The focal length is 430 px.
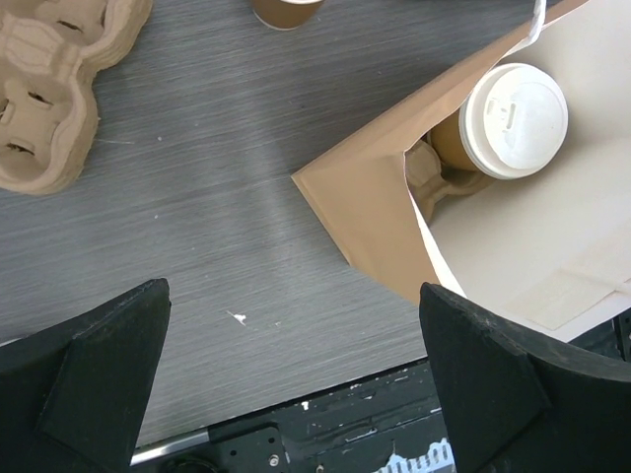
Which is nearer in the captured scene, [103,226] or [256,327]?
[103,226]

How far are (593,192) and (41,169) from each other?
1.354 ft

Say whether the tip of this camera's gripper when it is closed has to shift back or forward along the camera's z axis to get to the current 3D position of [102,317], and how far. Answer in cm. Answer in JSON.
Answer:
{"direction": "back", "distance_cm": 4.6}

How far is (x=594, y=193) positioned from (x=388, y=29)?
254 mm

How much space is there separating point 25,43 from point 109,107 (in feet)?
0.29

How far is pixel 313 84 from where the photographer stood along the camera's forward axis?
41.9 centimetres

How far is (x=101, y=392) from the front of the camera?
0.10 m

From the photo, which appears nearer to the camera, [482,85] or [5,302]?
[482,85]

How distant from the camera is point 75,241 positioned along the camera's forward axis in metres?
0.39

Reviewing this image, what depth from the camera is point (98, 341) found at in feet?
0.31

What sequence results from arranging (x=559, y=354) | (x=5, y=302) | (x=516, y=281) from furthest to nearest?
(x=5, y=302)
(x=516, y=281)
(x=559, y=354)

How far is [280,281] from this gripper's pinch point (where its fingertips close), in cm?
28.3

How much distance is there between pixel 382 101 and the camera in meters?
0.43

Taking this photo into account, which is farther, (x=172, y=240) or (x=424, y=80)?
(x=424, y=80)

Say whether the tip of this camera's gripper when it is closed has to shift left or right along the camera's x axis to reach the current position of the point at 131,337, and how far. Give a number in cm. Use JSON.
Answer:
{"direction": "left", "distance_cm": 4.2}

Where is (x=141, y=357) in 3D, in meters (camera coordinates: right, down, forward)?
(-0.051, 0.035, 0.121)

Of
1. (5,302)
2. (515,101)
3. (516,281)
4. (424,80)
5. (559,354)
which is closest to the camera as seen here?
(559,354)

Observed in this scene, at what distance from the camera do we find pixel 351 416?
45.5 cm

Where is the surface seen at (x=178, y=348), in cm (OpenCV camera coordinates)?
(-13.5, 11.1, 41.5)

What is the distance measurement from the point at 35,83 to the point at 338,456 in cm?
45.0

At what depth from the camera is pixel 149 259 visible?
40.2 cm

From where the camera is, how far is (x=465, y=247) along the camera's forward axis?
329 millimetres

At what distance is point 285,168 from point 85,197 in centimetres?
18.9

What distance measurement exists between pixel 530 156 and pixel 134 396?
0.33 m

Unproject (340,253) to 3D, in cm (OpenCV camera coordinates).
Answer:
(2.5, 1.8, 43.8)

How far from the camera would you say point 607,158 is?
317 mm

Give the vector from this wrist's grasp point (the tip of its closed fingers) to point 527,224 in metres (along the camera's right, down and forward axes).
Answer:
(0.158, -0.027, 0.157)
